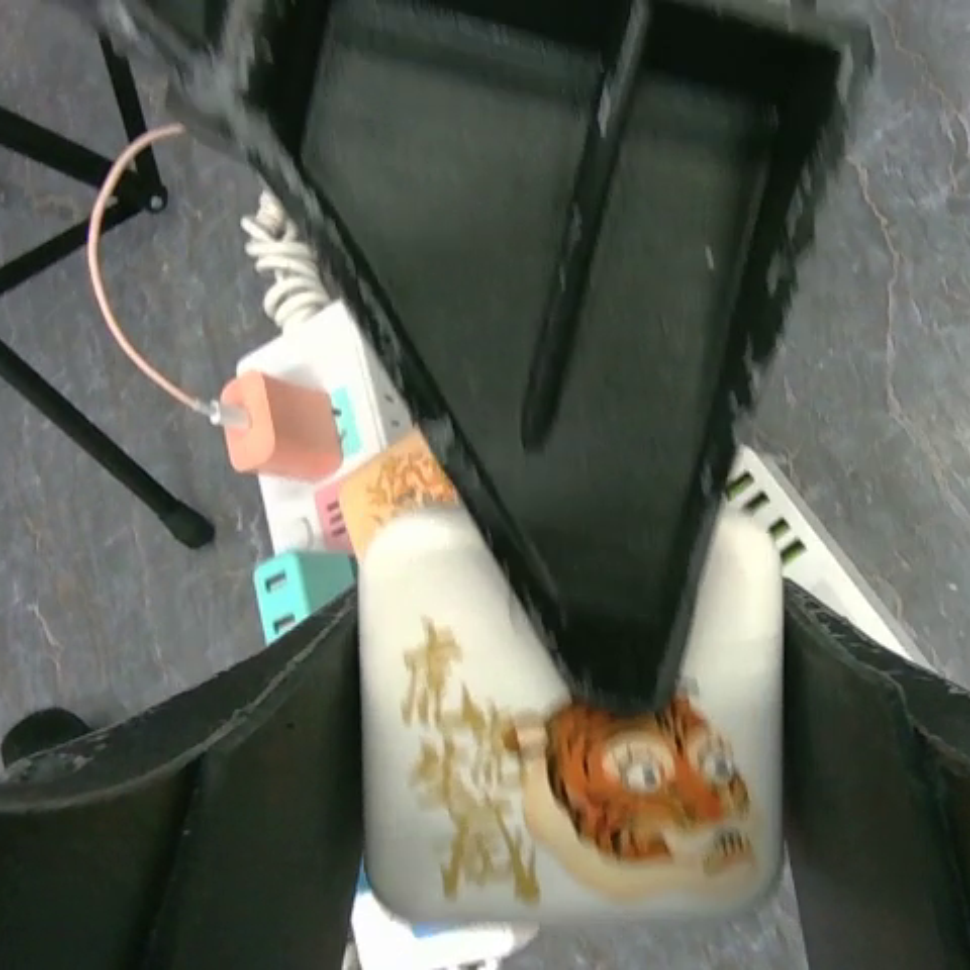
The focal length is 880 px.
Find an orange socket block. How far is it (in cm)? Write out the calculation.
Position in the image: (285, 445)
Edge pixels: (280, 380), (280, 475)
Span in the image = 475 - 380 = 95 px
Actual span ≈ 4.2 cm
Depth = focal length * actual span / span in the image = 880 * 4.2 / 95 = 38.9 cm
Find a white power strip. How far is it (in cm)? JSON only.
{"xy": [760, 479], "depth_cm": 32.0}
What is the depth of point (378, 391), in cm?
41.0
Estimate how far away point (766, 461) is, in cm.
32.7
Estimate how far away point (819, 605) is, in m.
0.12
